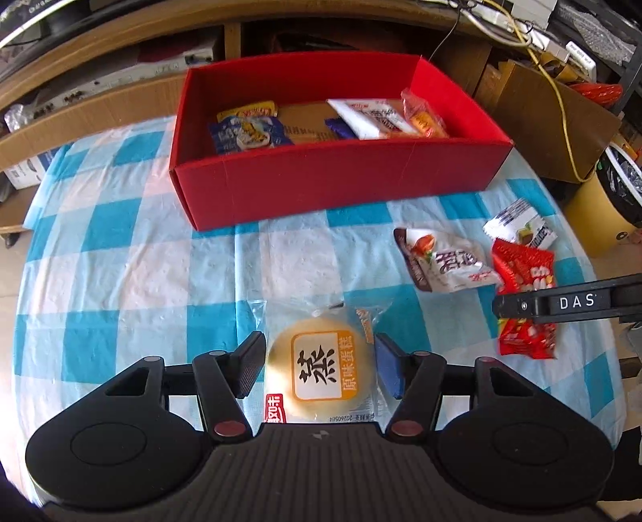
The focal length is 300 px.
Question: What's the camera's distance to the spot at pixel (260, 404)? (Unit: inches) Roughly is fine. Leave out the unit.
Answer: 7

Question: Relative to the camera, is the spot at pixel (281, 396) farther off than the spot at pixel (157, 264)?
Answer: No

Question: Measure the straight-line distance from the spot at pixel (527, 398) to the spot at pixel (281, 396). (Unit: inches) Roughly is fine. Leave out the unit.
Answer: 4

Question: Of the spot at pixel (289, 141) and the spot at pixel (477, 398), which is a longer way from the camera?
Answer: spot at pixel (289, 141)

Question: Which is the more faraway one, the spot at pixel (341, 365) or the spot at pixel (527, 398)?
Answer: spot at pixel (341, 365)

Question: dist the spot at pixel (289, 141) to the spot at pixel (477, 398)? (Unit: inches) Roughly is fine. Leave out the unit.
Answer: 10

